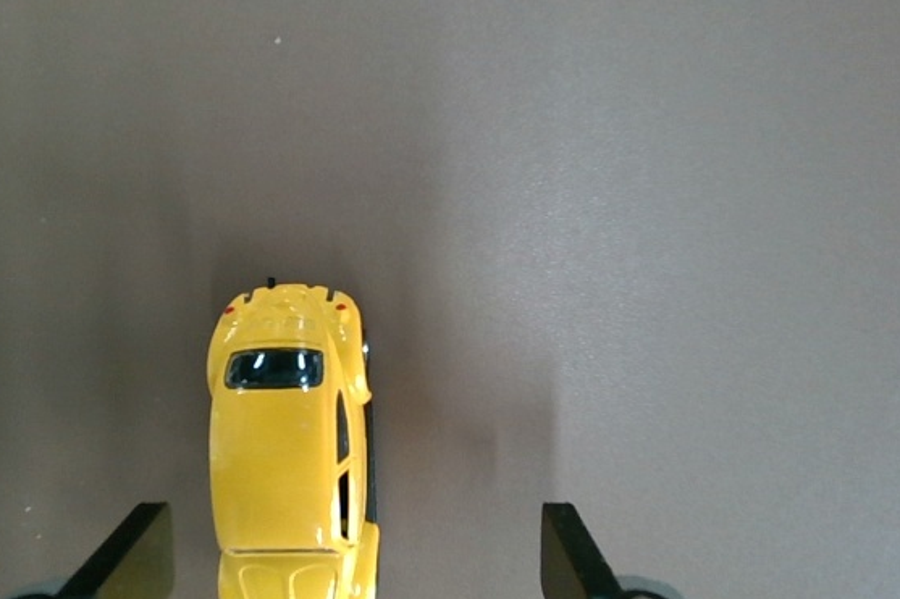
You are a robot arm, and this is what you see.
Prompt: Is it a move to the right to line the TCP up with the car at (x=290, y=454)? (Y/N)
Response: N

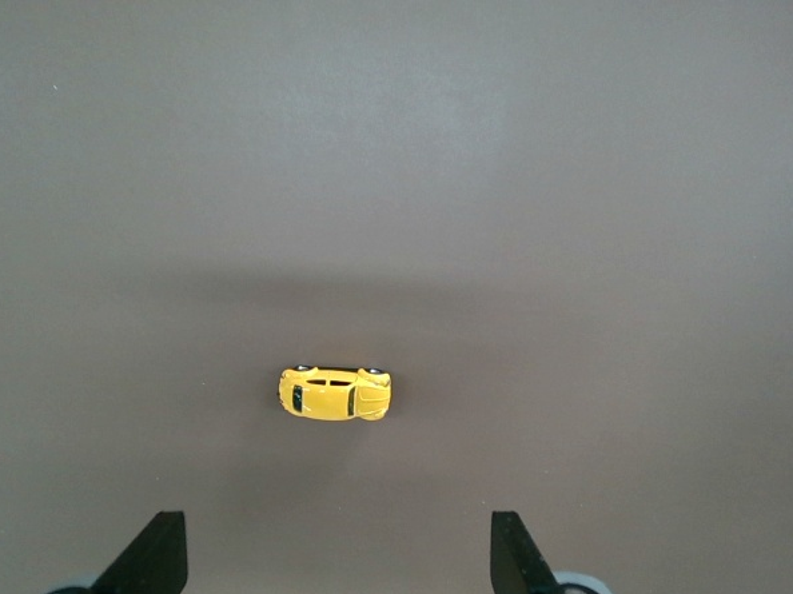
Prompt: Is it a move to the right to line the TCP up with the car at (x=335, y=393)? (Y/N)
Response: N

